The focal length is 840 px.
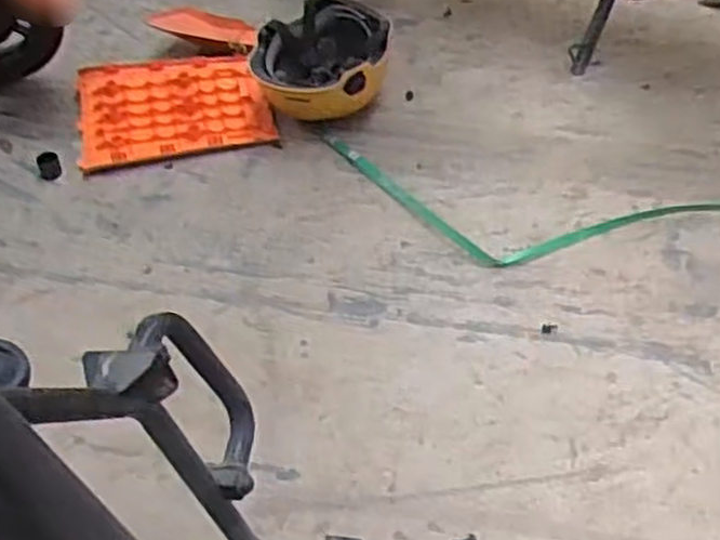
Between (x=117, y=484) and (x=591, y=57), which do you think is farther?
(x=591, y=57)

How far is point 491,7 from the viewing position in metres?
1.781

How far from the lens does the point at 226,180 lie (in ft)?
4.549

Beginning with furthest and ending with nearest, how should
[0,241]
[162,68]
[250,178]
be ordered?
[162,68] > [250,178] > [0,241]

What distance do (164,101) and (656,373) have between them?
956 millimetres

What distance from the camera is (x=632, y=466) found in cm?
100.5

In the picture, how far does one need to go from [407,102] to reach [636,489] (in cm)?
82.8

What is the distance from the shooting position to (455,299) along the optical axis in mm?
1201

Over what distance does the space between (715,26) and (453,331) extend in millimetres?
1019

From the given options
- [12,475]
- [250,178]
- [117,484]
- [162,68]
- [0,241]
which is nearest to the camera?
[12,475]

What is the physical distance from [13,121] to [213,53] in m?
0.380

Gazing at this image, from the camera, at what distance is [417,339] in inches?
45.02

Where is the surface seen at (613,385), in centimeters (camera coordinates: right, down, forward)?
(33.3, 15.2, 108.8)

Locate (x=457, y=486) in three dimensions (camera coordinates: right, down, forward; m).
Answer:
(0.117, 0.259, 0.991)

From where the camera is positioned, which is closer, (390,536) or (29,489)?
(29,489)

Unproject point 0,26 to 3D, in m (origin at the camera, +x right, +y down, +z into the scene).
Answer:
(-0.650, -0.440, 1.543)

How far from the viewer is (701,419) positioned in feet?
3.460

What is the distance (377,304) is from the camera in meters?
1.192

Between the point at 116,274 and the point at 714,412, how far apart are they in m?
0.851

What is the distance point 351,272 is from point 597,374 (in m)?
0.381

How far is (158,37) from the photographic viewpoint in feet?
5.271

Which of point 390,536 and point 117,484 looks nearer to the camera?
point 390,536

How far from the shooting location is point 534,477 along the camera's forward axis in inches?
39.28
